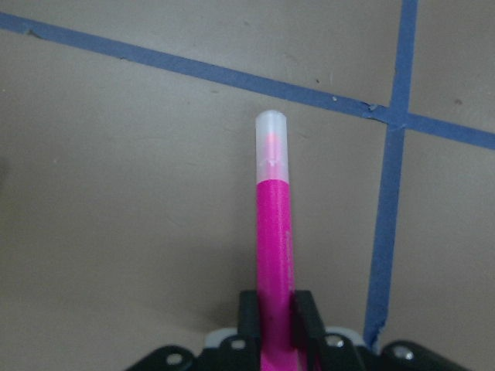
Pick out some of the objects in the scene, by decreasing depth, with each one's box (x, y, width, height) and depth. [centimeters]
blue tape: [0, 12, 368, 105], 19.3 cm
blue tape: [405, 114, 90, 36], 19.3 cm
blue tape: [364, 0, 54, 350], 16.6 cm

